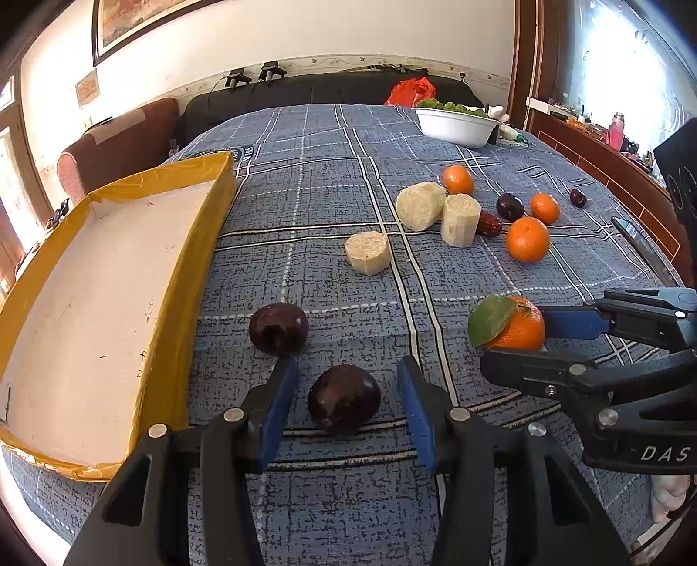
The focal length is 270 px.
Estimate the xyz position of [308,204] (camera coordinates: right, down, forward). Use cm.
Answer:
(-3.5, -8.0, 23.4)

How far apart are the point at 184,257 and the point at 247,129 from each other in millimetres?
508

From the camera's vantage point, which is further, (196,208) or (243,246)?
(196,208)

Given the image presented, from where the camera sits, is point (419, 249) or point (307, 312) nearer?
point (307, 312)

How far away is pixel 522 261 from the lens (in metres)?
0.174

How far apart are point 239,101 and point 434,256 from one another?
1.593m

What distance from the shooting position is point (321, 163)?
302 mm

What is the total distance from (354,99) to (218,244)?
1.450 meters

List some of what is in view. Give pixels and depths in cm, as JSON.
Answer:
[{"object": "red date", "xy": [490, 224], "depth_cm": 19.2}, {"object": "yellow-rimmed tray", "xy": [209, 218], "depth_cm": 17.1}, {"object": "dark plum", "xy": [344, 399], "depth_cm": 9.6}]

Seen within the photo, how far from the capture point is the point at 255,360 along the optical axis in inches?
5.03

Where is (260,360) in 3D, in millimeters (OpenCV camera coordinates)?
(-44, 34, 128)

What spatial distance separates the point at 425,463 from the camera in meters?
0.067

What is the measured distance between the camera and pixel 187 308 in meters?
0.122

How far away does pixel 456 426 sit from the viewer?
0.224 ft

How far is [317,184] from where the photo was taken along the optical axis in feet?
0.847

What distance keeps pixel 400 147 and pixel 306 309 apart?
0.313 m

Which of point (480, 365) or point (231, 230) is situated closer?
point (480, 365)

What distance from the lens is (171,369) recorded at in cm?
9.5
